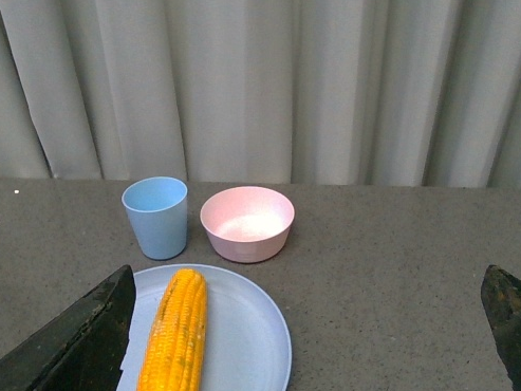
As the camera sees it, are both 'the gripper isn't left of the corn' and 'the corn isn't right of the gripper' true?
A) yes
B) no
A) yes
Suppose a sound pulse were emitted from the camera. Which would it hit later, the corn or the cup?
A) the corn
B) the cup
B) the cup
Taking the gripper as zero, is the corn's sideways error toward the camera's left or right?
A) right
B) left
B) left
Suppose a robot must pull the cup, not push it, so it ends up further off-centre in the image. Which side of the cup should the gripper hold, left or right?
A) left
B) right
A) left
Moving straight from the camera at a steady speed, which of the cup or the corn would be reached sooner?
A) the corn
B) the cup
A) the corn
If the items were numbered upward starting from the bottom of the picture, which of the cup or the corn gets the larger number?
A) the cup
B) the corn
A) the cup
